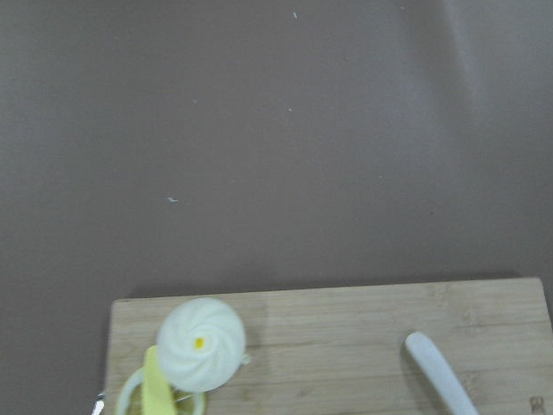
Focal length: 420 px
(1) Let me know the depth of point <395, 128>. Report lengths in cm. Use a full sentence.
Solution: The depth of point <395, 128> is 37.9 centimeters.
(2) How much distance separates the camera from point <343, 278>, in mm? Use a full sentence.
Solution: Point <343, 278> sits 336 millimeters from the camera.
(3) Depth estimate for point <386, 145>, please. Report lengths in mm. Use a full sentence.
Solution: The distance from the camera to point <386, 145> is 374 millimeters.
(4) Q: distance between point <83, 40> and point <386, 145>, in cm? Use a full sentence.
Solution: The real-world distance between point <83, 40> and point <386, 145> is approximately 29.7 centimeters.
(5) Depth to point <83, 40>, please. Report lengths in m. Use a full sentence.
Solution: Point <83, 40> sits 0.391 meters from the camera.
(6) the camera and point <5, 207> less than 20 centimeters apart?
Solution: Nope
